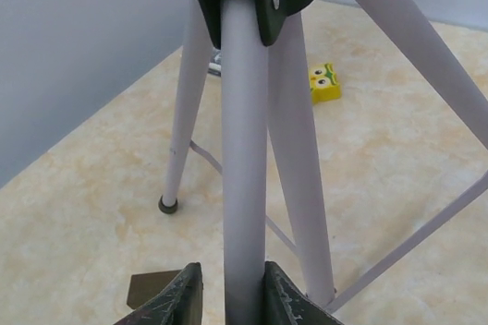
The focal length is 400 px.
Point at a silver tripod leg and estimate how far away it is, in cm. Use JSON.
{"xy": [292, 127], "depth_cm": 15.8}
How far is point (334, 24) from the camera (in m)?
0.558
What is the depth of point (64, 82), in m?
0.581
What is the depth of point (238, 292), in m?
0.121
